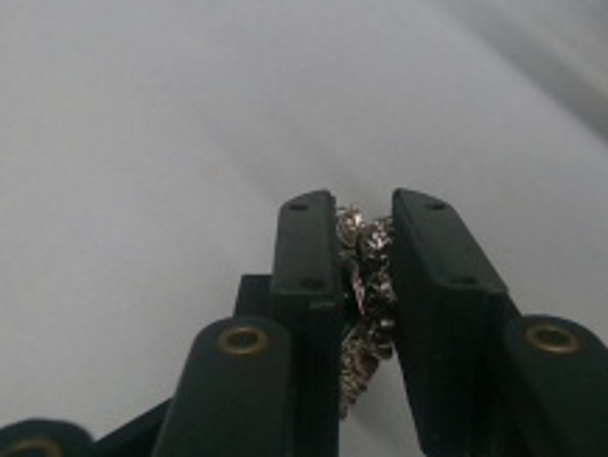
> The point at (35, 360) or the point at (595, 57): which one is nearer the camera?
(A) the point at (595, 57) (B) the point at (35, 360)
(B)
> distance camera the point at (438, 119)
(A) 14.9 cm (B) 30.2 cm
(A)
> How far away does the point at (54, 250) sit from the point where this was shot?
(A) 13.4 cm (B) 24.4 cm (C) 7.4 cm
(A)
